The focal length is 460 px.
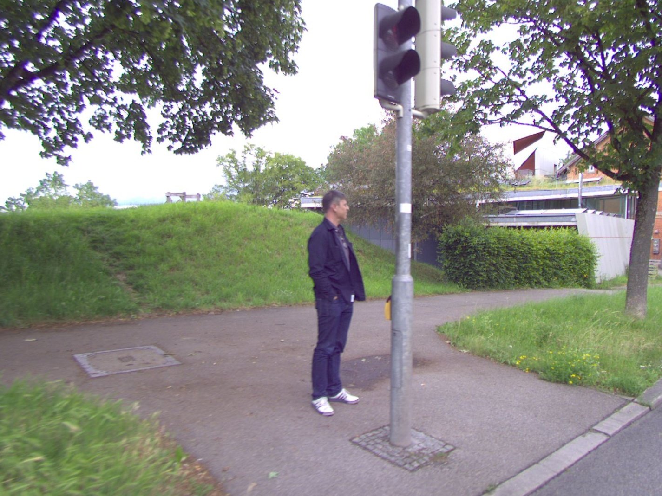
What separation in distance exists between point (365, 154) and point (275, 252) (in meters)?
6.04

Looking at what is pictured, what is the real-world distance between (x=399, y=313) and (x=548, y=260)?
10.2 m

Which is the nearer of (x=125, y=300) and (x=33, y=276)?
(x=125, y=300)

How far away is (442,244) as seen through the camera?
14.2 m

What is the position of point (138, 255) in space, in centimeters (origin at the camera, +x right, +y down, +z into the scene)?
(-414, 16, 995)

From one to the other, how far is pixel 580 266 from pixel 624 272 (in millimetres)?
6831

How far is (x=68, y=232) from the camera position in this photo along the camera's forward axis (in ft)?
32.3

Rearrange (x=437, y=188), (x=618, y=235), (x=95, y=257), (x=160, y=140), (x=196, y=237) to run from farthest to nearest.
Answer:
1. (x=618, y=235)
2. (x=437, y=188)
3. (x=196, y=237)
4. (x=160, y=140)
5. (x=95, y=257)

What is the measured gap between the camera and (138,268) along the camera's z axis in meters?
9.32

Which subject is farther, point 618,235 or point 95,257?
point 618,235

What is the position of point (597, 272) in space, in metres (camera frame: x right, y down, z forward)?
(11.45, 1.02, 19.70)

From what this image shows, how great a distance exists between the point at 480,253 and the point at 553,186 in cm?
1975

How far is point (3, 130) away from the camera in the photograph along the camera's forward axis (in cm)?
895

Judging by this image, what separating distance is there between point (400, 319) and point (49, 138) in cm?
807

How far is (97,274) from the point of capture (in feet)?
27.9

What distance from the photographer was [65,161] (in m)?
9.87

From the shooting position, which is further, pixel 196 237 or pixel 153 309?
pixel 196 237

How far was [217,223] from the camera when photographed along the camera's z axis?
40.6 feet

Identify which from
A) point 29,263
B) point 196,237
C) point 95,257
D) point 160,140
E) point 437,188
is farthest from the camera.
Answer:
point 437,188

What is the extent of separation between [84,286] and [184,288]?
5.68 ft

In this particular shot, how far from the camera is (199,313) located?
7769 millimetres

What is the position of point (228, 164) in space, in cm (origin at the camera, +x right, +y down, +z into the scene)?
(-1181, -921, 5341)

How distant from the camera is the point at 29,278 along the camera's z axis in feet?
26.2
